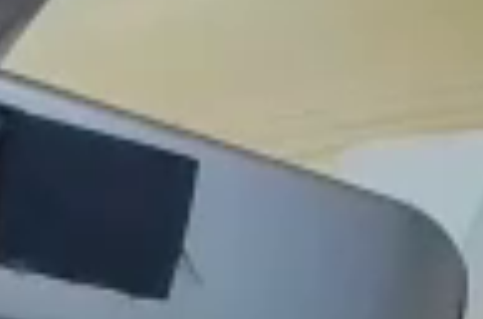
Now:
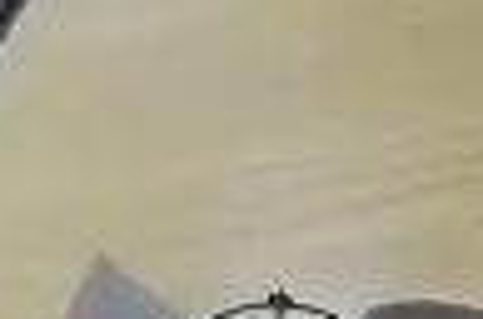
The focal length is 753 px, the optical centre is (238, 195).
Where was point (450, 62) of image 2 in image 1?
[399, 39]
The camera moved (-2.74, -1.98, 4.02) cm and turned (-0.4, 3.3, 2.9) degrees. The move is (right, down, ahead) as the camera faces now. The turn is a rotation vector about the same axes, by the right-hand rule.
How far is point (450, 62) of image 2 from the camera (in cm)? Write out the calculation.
Same point in image 1: (399, 39)
Lens distortion: too large to triangulate
Depth by eye ≈ 23.6 cm
